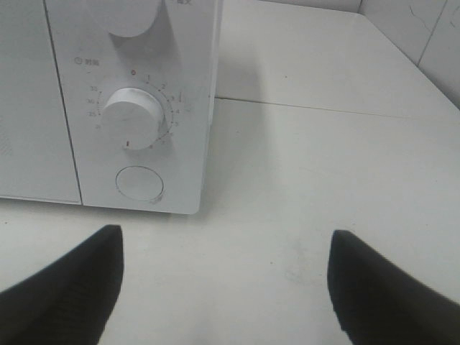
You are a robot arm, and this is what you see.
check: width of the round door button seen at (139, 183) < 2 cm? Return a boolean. False
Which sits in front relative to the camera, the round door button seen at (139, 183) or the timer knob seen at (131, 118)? The timer knob
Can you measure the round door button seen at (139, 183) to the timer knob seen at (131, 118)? 66 mm
